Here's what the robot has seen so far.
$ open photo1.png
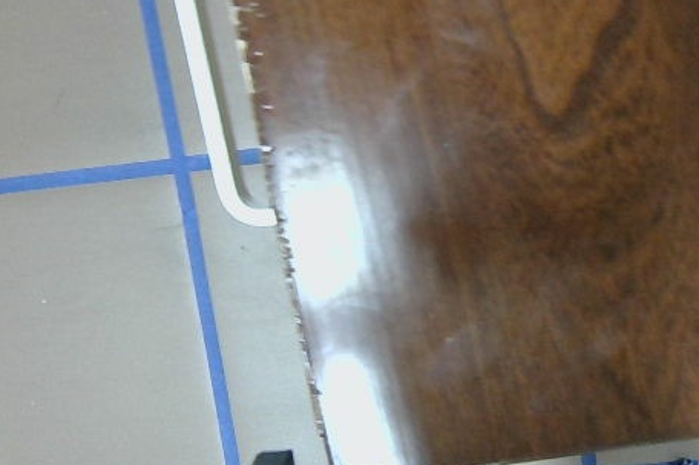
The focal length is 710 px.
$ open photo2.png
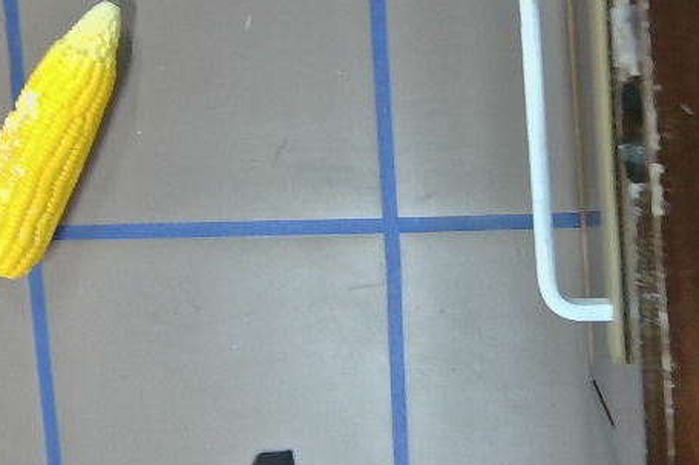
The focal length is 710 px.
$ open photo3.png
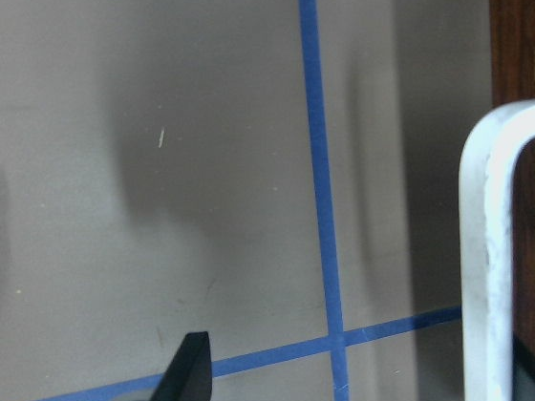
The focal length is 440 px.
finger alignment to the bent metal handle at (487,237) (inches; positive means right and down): [1.6, -1.7]
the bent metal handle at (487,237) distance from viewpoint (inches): 5.3
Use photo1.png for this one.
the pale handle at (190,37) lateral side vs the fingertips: left
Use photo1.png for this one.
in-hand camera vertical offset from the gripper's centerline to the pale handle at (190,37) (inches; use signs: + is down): -4.4
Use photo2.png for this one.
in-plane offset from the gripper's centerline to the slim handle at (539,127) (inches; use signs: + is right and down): [0.9, -3.0]
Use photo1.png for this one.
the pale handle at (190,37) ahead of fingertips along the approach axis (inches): 5.6
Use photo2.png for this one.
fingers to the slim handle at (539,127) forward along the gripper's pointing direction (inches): 6.0
